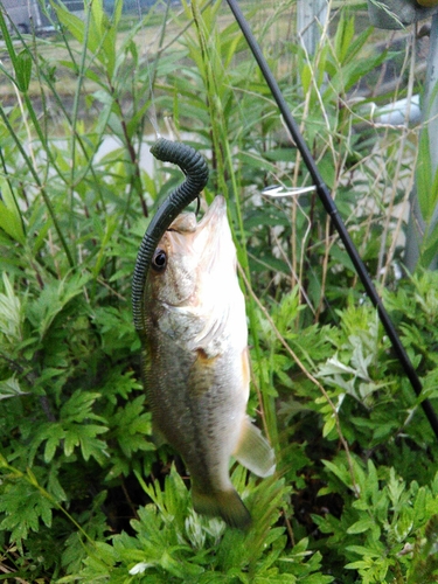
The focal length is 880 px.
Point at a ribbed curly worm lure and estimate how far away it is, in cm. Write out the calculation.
Position in the image: (167, 213)
Endpoints: (134, 325), (188, 147)
Size in pixels = sqrt((188 - 134)^2 + (325 - 147)^2) = 186 px
Physical size: about 12.5 cm
Depth = focal length * physical size / size in pixels = 880 * 12.5 / 186 = 59.1 cm
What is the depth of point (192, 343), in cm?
67.8
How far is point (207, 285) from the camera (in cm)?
67.6
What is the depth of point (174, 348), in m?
0.680
